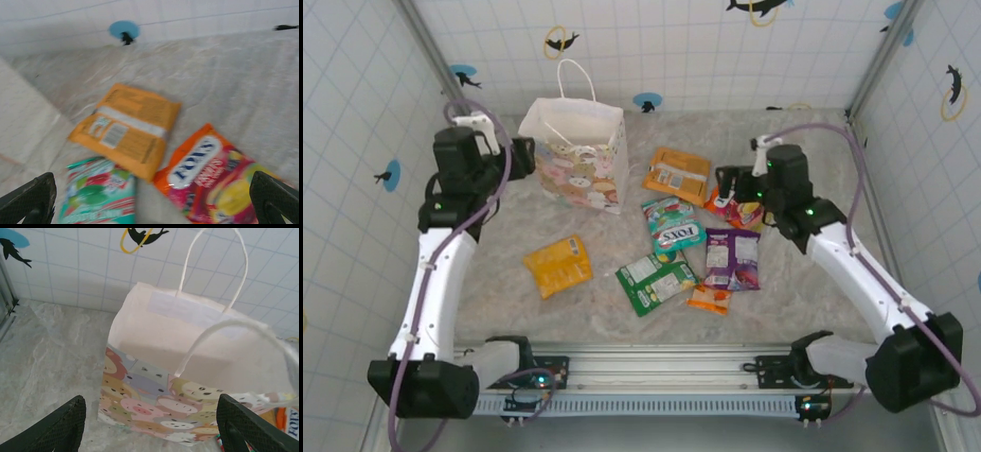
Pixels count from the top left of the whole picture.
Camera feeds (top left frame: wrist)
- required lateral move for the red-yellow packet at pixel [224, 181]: right
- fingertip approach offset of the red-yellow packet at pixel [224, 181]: 128 millimetres
